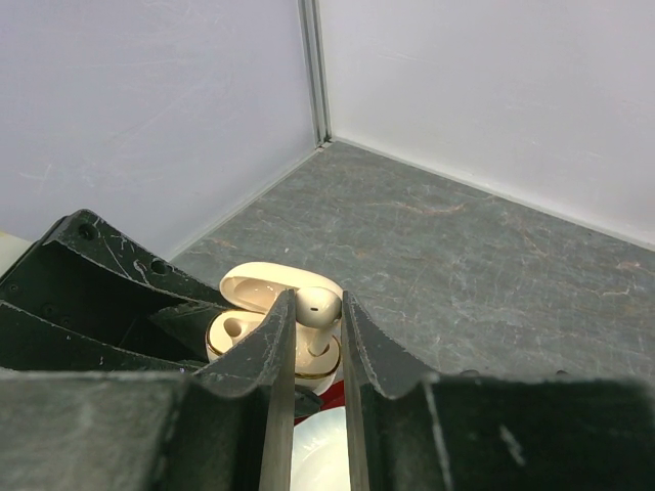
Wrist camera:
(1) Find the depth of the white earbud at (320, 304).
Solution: about 14.6 cm
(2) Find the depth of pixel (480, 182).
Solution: about 76.5 cm
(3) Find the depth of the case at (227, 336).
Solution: about 15.6 cm
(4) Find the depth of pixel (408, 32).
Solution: about 69.7 cm
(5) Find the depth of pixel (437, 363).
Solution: about 51.7 cm
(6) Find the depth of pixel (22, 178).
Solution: about 53.9 cm
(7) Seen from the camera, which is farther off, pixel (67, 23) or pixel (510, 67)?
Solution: pixel (510, 67)
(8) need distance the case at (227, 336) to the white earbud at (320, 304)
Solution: about 4.0 cm
